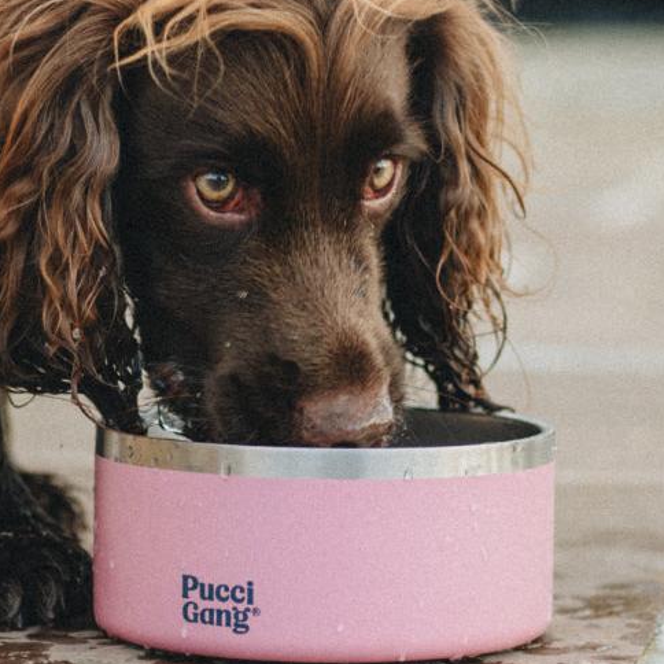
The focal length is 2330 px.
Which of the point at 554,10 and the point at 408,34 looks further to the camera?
the point at 554,10

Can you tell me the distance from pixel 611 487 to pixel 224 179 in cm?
119

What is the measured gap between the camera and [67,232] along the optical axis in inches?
104

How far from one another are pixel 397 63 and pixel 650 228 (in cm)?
430

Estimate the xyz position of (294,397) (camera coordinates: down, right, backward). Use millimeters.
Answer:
(71, -41, -2537)

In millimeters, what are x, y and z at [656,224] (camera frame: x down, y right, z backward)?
(-325, 977, -7055)

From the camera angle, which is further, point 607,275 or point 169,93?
point 607,275

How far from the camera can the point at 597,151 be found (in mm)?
9387

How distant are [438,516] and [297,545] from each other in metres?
0.15

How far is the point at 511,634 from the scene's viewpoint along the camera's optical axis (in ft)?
8.40

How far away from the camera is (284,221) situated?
2610mm

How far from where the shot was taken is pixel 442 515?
8.07 feet

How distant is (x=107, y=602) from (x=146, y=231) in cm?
43

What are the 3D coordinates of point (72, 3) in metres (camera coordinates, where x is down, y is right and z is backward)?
(-0.38, -0.30, -2.66)

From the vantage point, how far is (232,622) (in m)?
2.46

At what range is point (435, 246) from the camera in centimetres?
298

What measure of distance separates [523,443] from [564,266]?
366 cm

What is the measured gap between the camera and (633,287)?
5820mm

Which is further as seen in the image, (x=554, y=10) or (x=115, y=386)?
(x=554, y=10)

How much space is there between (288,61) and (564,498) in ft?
3.78

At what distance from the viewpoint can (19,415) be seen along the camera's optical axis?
14.1 feet

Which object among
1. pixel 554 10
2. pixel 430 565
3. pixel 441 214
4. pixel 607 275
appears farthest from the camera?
pixel 554 10

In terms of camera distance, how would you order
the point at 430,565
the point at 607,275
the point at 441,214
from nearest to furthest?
the point at 430,565 → the point at 441,214 → the point at 607,275
